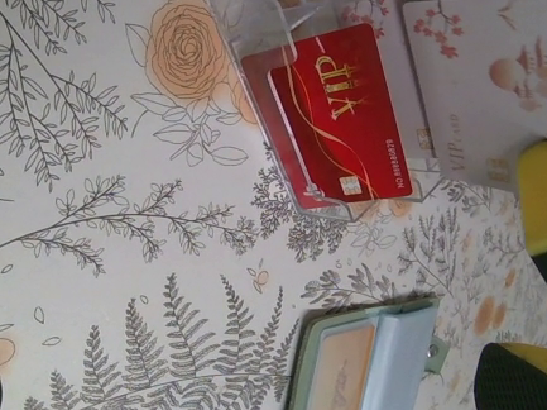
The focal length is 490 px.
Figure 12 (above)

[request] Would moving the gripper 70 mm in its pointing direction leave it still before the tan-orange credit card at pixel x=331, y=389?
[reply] Yep
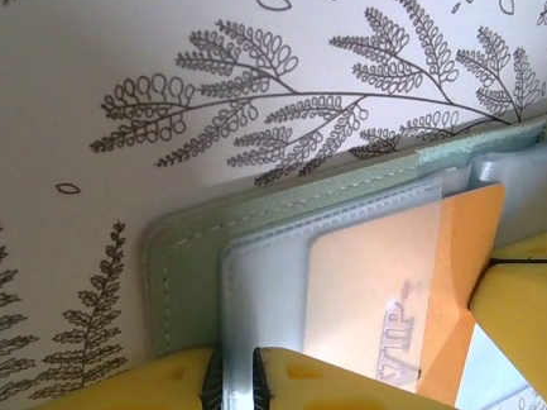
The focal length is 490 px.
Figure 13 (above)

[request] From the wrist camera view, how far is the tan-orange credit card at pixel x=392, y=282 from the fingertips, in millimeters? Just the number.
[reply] 38
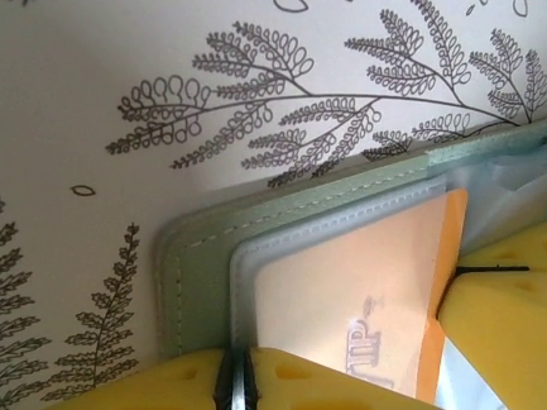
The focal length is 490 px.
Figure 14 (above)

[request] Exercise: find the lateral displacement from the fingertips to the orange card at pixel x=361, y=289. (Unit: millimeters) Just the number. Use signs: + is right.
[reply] 26
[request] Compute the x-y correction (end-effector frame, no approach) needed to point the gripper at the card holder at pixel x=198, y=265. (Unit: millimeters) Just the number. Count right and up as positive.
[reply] -6, 26
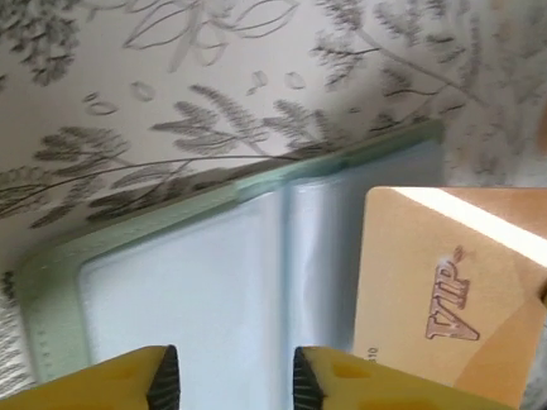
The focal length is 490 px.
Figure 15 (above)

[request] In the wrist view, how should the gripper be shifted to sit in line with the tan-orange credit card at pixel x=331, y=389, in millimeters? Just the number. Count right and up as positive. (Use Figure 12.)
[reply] 60, -164
